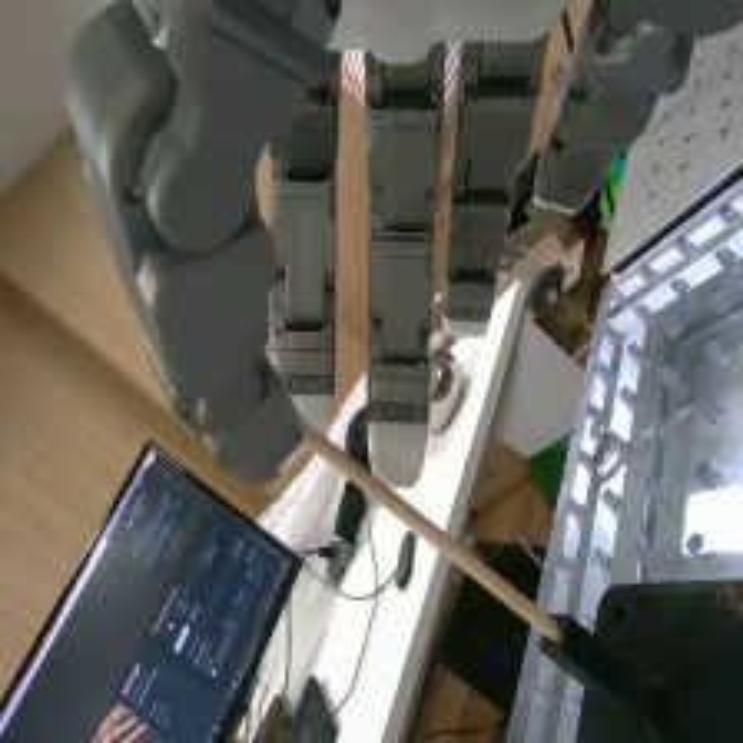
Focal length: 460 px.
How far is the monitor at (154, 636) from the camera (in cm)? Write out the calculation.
Actual size ≈ 33.0 cm
Edge pixels: (66, 587), (248, 689)
Size in the image = √((248 − 66)² + (689 − 587)²) = 209 px
Distance from the camera = focal length × actual size / size in the image = 460 × 33.0 / 209 = 72.6 cm
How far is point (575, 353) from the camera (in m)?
2.001
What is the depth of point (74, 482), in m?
2.297
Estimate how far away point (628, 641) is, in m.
0.178
